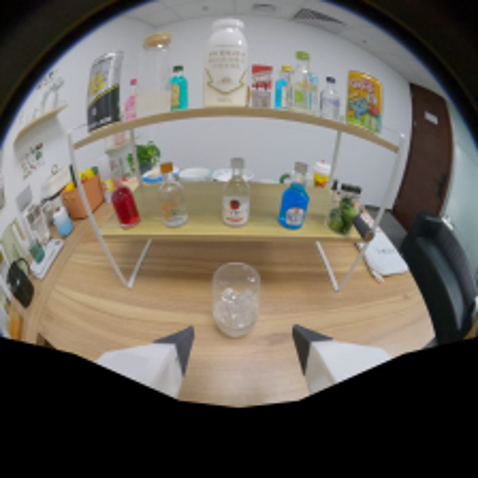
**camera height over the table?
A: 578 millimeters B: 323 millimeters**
B

